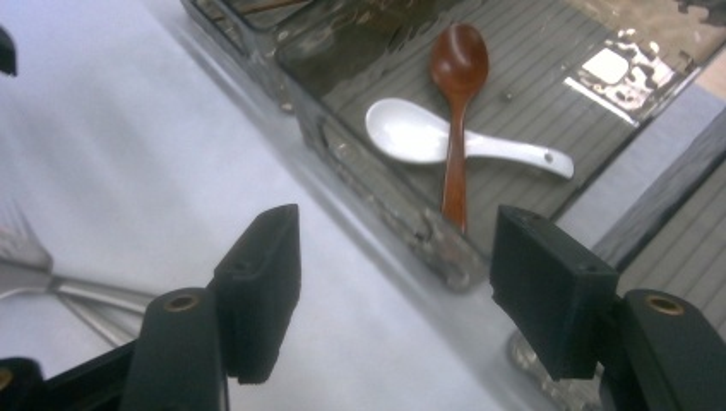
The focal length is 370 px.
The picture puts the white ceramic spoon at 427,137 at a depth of 23.8 cm.
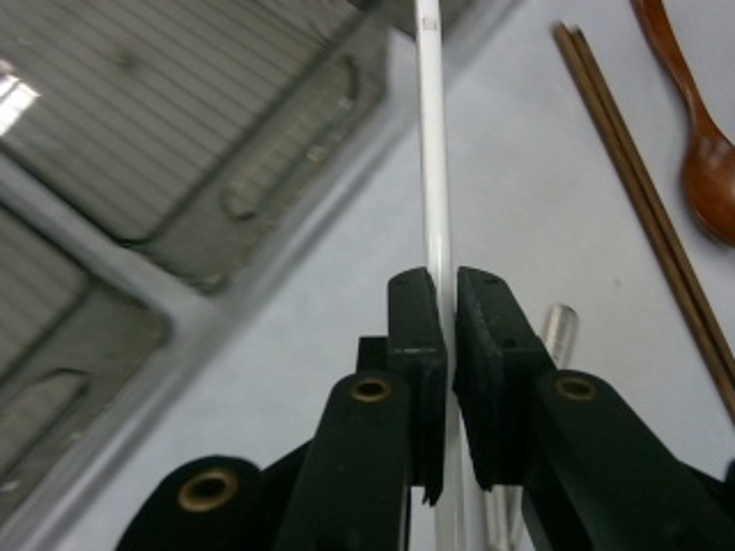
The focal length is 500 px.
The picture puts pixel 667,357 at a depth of 22.9 cm.
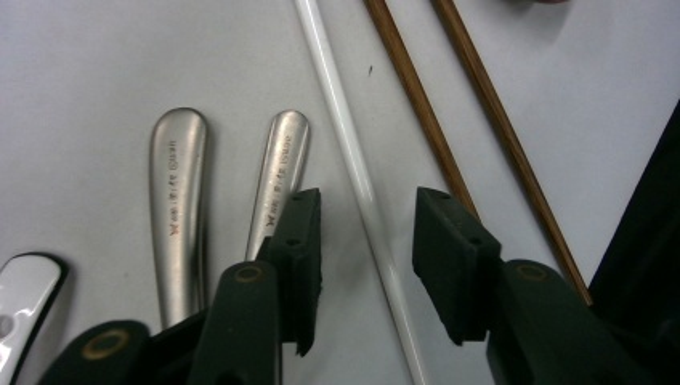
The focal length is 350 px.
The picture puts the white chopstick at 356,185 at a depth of 11.9 cm.
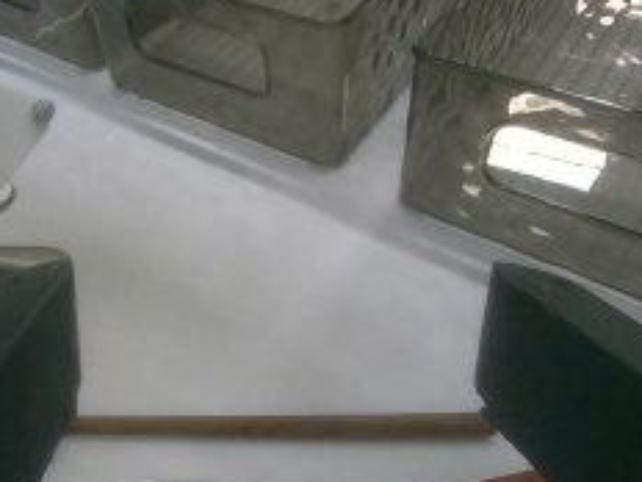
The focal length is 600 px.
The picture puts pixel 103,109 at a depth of 32.6 cm.
